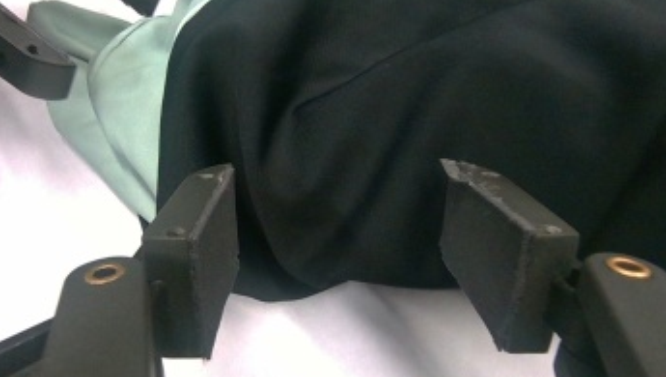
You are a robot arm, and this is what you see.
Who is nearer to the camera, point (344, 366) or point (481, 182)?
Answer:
point (481, 182)
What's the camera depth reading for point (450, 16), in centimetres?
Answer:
12.0
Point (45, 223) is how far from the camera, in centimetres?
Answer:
17.6
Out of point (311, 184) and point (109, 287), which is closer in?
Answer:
point (109, 287)
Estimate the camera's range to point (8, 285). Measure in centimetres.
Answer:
16.4
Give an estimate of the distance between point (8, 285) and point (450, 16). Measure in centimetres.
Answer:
19.3
